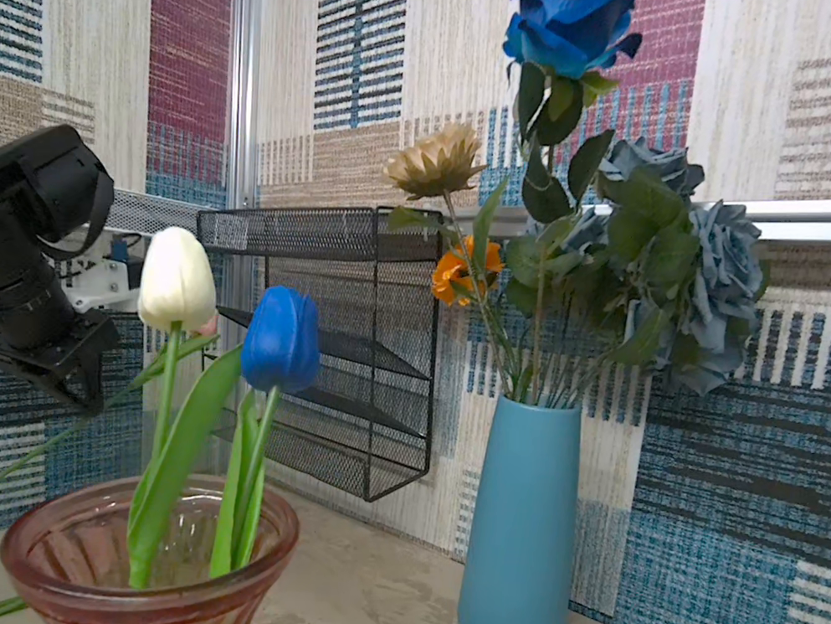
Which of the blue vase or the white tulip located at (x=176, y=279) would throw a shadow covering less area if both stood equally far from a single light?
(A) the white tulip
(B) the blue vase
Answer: A
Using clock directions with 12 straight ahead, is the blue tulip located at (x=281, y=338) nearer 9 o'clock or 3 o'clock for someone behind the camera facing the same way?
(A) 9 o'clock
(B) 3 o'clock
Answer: A
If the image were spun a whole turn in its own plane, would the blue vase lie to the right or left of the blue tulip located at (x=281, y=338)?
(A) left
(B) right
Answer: B
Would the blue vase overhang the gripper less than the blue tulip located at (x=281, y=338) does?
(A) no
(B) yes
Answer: A
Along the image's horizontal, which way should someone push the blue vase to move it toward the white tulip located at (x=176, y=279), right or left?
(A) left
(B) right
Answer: A
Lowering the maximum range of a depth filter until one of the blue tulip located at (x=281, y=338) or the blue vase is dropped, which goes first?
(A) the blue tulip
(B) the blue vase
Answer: B
